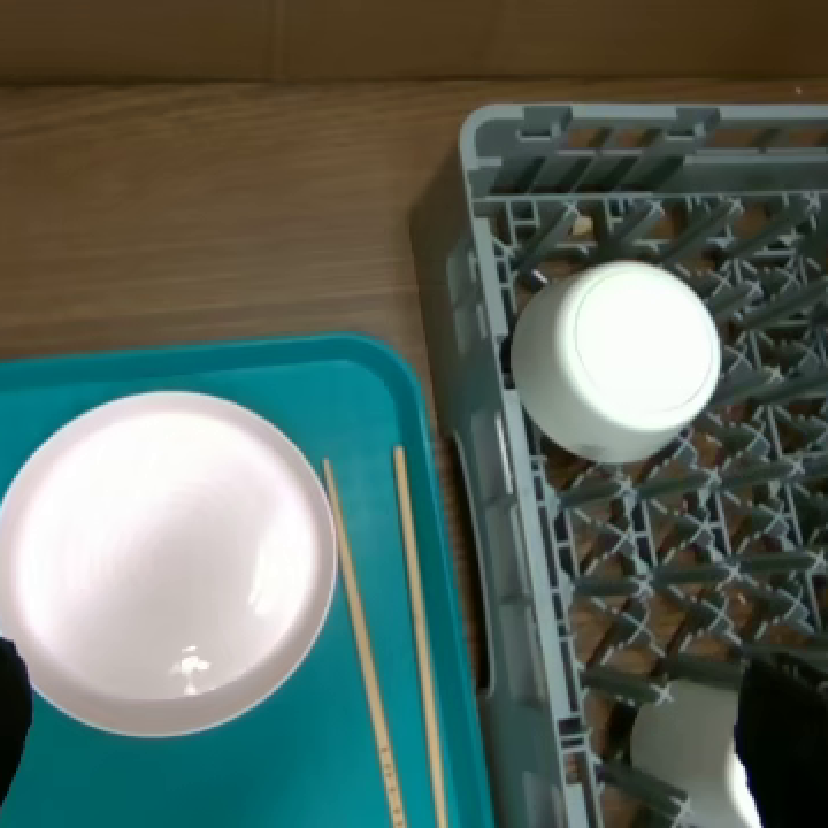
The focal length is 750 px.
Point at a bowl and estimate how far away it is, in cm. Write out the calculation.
Location: (162, 571)
Opposite edges: (163, 392), (163, 734)
Apparent size = 734 − 392 = 342 px
Real size ≈ 18.8 cm
Depth = focal length × real size ÷ apparent size = 750 × 18.8 ÷ 342 = 41.2 cm
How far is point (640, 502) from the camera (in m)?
0.470
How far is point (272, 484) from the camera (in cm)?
44.4
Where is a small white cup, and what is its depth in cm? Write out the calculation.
Location: (617, 346)
Opposite edges: (539, 426), (688, 290)
Apparent size = √((688 − 539)² + (426 − 290)²) = 202 px
Real size ≈ 11.1 cm
Depth = focal length × real size ÷ apparent size = 750 × 11.1 ÷ 202 = 41.2 cm
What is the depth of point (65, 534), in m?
0.420
